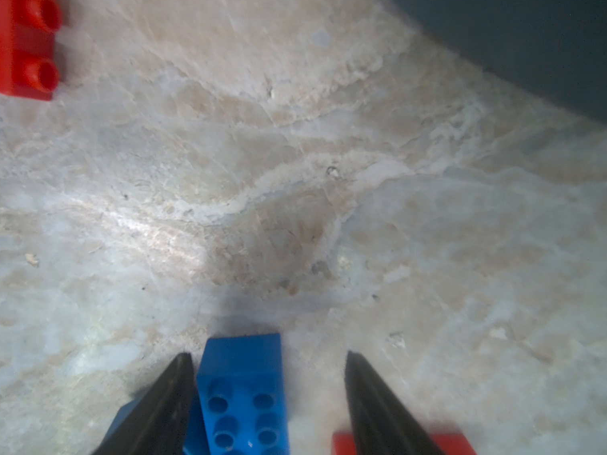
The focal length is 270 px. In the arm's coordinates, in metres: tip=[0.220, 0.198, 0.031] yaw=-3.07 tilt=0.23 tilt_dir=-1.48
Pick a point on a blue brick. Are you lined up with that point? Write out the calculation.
Blue brick: at (239, 379)
Where the gripper would land: (266, 354)
Gap right in the picture: about -0.009 m
Gap up in the picture: about -0.005 m
Picture right, in the arm's axes = (cos(yaw), sin(yaw)) = (cos(-3.07), sin(-3.07)) = (-0.997, -0.072)
Picture up, in the arm's axes = (-sin(yaw), cos(yaw)) = (0.072, -0.997)
Move = gap right * picture right + gap up * picture up = -0.009 * (-0.997, -0.072) + (-0.005) * (0.072, -0.997) = (0.009, 0.006) m
New position = tip + move = (0.220, 0.198) + (0.009, 0.006) = (0.229, 0.204) m
Length of the move = sqrt(0.009^2 + 0.006^2) = 0.011 m
Lined up (within 0.02 m)? 0.011 < 0.02, so yes
